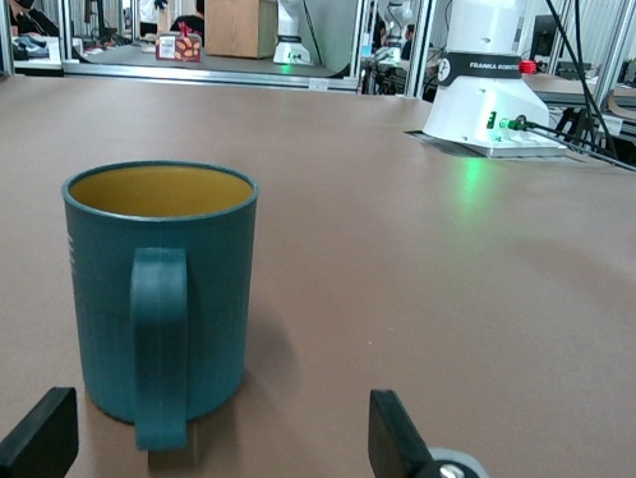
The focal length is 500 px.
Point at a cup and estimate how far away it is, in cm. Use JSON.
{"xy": [160, 230], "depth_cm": 17.5}
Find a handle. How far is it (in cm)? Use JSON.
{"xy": [160, 269], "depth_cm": 16.5}
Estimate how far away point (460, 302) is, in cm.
32.2
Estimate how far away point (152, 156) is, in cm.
63.8
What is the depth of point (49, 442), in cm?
13.0
